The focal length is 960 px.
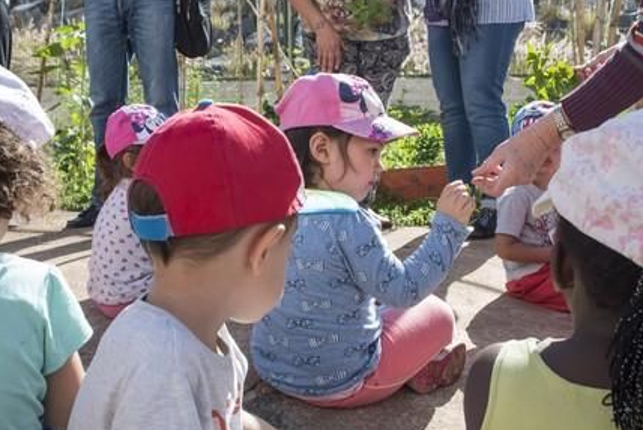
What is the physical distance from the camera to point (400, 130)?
120 inches

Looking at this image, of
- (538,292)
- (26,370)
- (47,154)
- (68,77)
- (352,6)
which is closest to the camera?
(26,370)

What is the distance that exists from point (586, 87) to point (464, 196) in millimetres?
520

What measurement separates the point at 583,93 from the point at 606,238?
0.92 meters

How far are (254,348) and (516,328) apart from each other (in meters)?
1.15

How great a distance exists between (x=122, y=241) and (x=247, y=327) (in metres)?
0.58

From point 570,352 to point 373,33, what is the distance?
3343 mm

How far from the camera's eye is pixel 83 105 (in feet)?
23.9

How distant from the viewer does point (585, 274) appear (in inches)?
60.7

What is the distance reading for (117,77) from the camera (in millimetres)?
5057

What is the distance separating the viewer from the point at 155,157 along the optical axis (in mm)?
1565

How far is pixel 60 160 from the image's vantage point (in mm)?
6937

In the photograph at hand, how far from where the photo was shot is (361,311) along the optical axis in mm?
2770

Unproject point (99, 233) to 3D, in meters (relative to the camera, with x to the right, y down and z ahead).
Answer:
(-0.79, 0.07, 3.40)

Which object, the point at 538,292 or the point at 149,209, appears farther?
the point at 538,292

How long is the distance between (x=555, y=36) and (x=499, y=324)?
1247 centimetres

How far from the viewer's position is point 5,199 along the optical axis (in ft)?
6.49

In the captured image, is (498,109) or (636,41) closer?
(636,41)

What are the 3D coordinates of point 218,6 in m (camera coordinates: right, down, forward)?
(-2.03, -4.10, 19.08)

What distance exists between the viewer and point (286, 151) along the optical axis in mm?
1646

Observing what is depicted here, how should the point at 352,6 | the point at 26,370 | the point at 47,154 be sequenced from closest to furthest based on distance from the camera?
the point at 26,370 → the point at 47,154 → the point at 352,6

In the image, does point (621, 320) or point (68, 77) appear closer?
point (621, 320)

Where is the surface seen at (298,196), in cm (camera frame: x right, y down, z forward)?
(-4, -3, 168)
